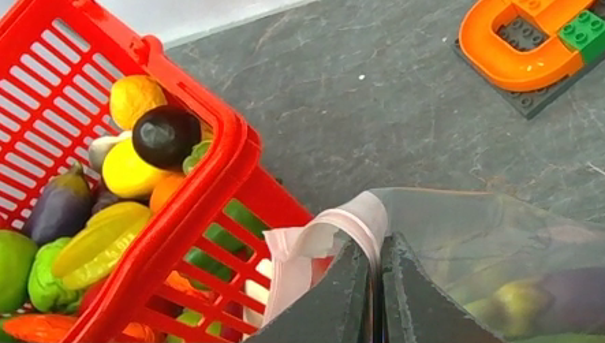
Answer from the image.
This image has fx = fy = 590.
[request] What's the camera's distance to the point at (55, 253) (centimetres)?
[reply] 56.2 cm.
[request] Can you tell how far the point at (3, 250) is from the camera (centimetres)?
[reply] 57.2 cm.
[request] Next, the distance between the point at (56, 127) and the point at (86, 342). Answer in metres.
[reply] 0.439 m.
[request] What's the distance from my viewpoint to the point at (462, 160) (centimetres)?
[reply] 49.9 cm.
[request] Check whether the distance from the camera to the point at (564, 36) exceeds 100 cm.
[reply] Nope.
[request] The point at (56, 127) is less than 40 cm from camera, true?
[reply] Nope.
